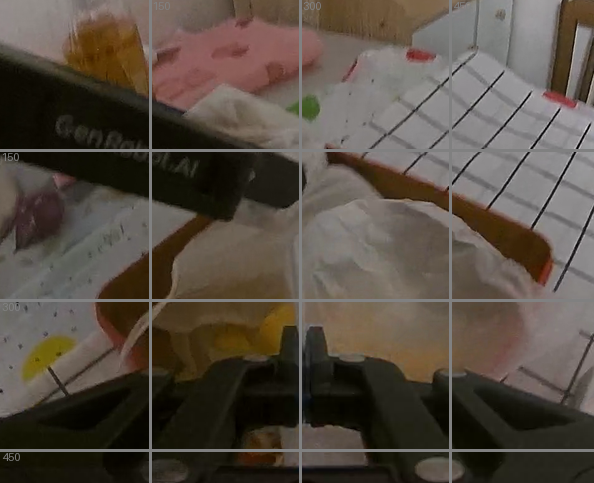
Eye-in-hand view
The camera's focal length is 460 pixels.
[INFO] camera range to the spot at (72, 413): 72 millimeters
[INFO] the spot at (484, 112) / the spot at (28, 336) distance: 450 millimeters
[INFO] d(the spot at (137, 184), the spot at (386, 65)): 490 millimeters
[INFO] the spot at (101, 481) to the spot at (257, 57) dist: 540 millimeters
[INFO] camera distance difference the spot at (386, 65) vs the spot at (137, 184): 427 millimeters
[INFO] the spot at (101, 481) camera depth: 53 millimeters
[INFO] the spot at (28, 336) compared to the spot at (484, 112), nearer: The spot at (28, 336)
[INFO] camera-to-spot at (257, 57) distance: 529 millimeters
